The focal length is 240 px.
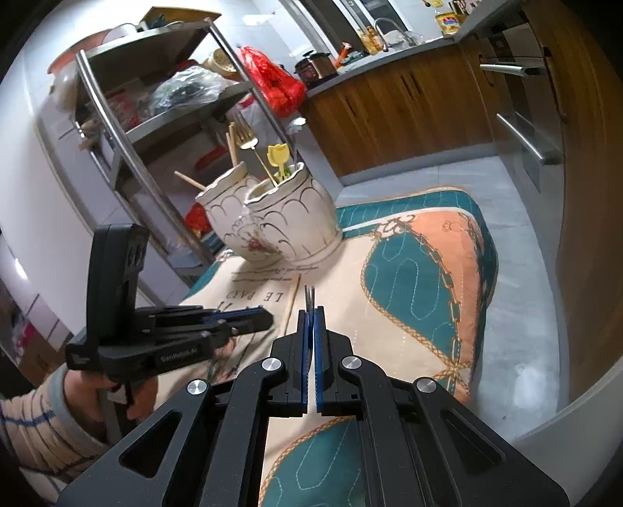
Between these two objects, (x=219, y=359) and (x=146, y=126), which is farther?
(x=146, y=126)

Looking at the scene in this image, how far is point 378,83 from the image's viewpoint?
3.698 feet

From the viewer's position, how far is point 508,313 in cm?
51.8

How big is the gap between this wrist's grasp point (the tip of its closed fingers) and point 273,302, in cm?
13.5

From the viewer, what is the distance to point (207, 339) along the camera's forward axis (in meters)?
0.141

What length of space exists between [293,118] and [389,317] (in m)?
1.649

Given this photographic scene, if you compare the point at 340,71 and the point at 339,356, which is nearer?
the point at 339,356

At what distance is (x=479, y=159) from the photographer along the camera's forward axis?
1133 millimetres

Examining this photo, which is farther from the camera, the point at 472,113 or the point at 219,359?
the point at 472,113

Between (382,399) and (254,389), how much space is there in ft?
0.129

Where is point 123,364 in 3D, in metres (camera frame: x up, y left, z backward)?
(-0.064, 0.114, -0.100)

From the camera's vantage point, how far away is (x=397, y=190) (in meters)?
1.368

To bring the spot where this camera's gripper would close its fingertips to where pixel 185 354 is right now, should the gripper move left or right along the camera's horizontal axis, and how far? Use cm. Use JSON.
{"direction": "left", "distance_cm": 8.1}

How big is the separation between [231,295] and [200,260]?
0.337 m

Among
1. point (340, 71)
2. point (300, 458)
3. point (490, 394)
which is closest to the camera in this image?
point (300, 458)

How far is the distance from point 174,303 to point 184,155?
62.2 centimetres

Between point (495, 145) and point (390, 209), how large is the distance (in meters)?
1.422

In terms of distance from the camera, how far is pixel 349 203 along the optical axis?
157.2 centimetres

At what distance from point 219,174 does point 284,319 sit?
83.8cm

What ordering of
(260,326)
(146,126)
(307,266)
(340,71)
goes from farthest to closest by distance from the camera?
(340,71) → (146,126) → (307,266) → (260,326)

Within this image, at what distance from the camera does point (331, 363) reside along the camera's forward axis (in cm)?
8.2

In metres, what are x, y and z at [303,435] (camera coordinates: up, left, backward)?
(-0.114, 0.005, -0.123)

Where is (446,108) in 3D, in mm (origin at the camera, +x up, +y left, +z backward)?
(877, -789, -1044)

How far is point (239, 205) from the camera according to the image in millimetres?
274

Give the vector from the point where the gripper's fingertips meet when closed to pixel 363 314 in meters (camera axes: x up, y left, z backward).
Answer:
(-0.008, -0.039, -0.052)

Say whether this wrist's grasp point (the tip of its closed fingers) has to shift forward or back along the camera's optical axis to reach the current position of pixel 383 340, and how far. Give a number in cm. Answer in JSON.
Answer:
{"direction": "forward", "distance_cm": 2.3}

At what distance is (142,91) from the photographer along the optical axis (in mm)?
533
